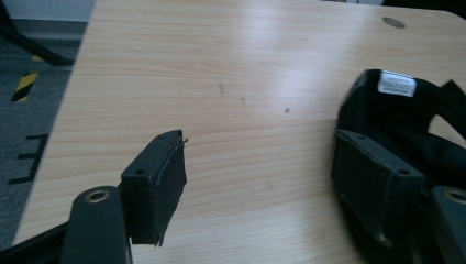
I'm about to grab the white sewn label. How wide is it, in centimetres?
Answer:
About 1.8 cm
